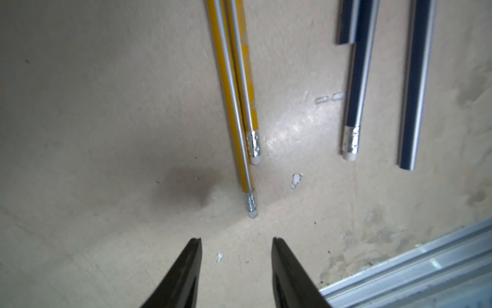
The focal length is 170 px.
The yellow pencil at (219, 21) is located 10.5 cm from the end effector's fingertips.
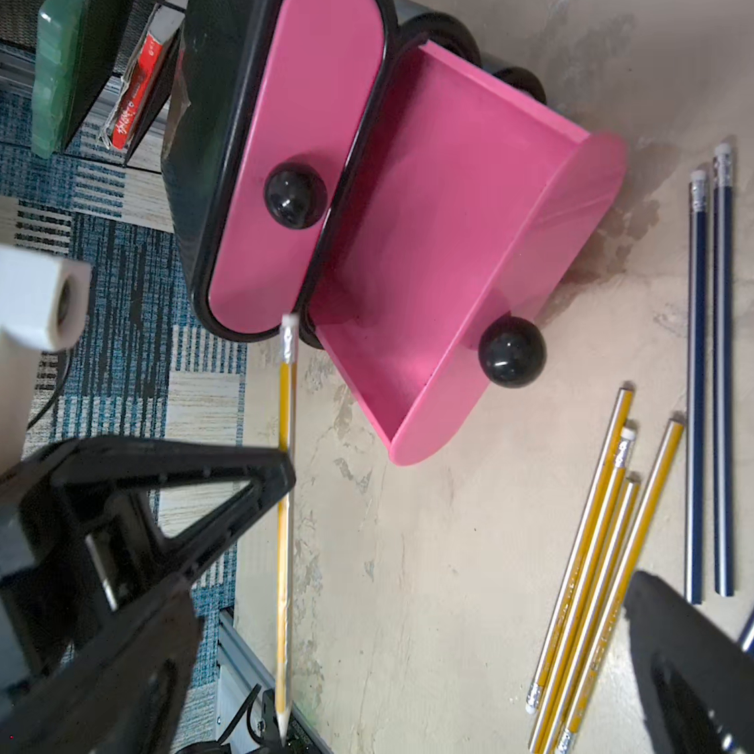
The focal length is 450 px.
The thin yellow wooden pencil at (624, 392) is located 18.9 cm from the end effector's fingertips.
